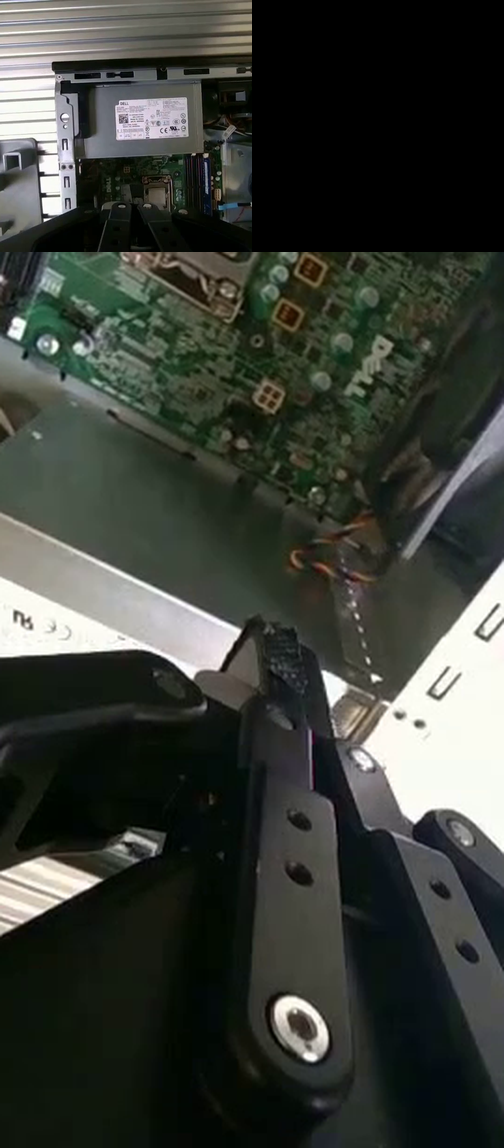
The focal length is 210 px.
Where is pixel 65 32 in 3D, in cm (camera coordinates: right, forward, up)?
(-10.9, 36.6, 16.8)

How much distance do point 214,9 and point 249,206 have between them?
1.180 feet

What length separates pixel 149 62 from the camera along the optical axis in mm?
214

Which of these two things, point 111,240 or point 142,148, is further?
point 142,148

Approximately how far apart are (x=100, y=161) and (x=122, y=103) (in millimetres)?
171

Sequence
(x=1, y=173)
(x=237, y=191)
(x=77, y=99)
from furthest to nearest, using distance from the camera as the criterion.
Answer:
1. (x=237, y=191)
2. (x=1, y=173)
3. (x=77, y=99)

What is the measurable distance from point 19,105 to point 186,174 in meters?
0.324

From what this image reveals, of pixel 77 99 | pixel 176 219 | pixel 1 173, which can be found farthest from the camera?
pixel 1 173

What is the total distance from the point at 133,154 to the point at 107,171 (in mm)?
155

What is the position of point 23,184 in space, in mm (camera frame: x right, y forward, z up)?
(-187, 364, -106)

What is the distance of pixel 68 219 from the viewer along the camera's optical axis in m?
0.096

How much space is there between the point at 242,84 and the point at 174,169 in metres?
0.192

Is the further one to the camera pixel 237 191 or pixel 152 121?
pixel 237 191

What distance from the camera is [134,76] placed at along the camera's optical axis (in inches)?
8.42

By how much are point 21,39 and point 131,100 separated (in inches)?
10.67

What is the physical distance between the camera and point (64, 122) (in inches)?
8.08

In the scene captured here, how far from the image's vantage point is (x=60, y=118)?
205 mm

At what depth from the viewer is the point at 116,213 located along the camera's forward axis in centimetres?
10.6

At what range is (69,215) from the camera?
10.1cm

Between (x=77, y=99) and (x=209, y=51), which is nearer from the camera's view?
(x=77, y=99)

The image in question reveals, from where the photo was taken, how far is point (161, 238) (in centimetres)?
8.2

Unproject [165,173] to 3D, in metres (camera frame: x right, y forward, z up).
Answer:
(0.070, 0.373, -0.085)

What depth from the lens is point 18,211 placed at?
36.2 cm
